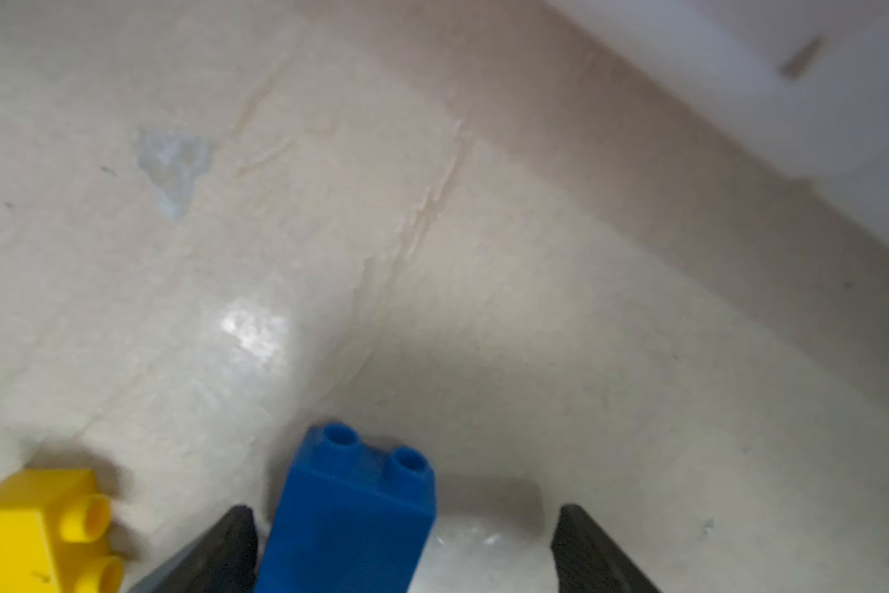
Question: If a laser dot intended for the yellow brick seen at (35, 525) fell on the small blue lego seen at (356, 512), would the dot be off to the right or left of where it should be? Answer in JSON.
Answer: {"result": "right"}

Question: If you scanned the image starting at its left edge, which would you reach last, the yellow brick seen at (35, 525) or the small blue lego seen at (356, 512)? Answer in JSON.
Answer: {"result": "the small blue lego"}

